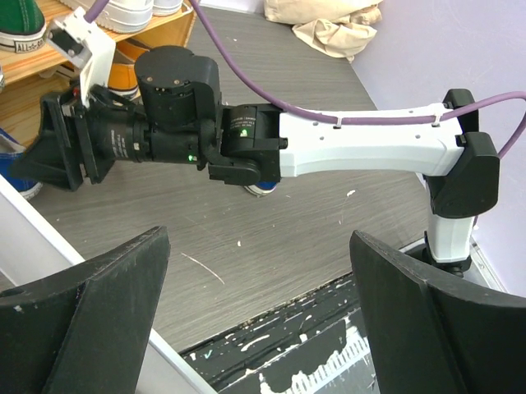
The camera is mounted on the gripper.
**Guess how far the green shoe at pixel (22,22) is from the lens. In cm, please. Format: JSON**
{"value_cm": 32.5}

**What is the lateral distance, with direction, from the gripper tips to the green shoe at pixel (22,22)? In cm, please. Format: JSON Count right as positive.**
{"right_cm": -24.2}

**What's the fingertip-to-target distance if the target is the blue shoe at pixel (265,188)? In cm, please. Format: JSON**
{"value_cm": 43.1}

